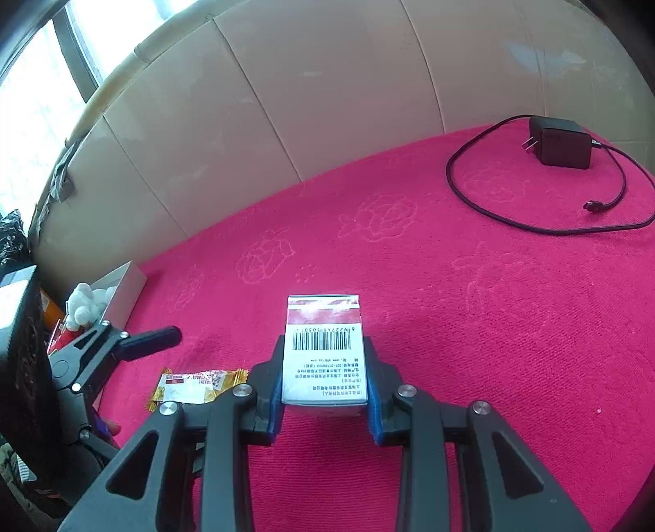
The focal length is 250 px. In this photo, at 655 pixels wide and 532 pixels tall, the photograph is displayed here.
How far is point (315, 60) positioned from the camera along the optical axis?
195 mm

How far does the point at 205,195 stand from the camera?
30.3cm

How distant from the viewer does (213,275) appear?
0.242m

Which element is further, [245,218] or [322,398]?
[245,218]

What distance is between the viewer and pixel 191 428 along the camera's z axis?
0.064 metres

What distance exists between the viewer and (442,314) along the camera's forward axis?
12.3 centimetres

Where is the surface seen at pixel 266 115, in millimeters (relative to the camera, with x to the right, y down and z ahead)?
(-66, -184, 238)

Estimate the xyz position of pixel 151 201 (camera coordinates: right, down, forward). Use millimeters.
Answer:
(-254, -111, 296)

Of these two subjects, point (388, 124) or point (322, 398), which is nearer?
point (322, 398)

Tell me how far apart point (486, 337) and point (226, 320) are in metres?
0.179

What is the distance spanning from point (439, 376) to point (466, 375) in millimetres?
13

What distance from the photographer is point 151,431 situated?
0.053 metres

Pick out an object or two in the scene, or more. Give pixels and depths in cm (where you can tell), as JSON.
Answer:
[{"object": "snack bar", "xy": [200, 383], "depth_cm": 12.6}, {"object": "white open carton", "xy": [123, 290], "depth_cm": 26.5}, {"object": "white plush toy", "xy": [84, 302]}]

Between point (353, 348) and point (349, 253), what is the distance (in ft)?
0.322

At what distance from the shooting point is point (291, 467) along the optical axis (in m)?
0.099

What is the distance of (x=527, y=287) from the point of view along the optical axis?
107mm

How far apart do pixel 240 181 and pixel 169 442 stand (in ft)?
0.994

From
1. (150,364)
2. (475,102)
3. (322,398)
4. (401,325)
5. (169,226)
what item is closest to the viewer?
(322,398)
